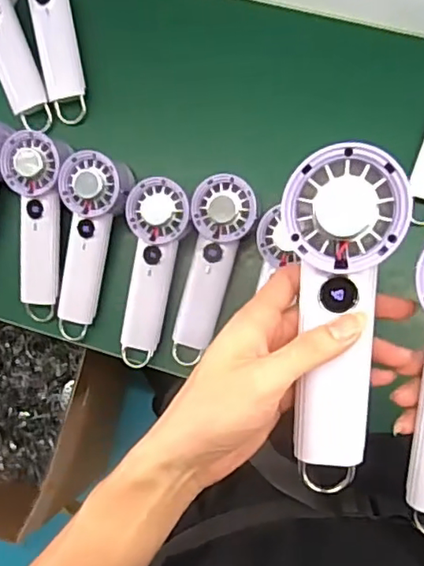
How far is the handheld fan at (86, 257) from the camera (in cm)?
62.7
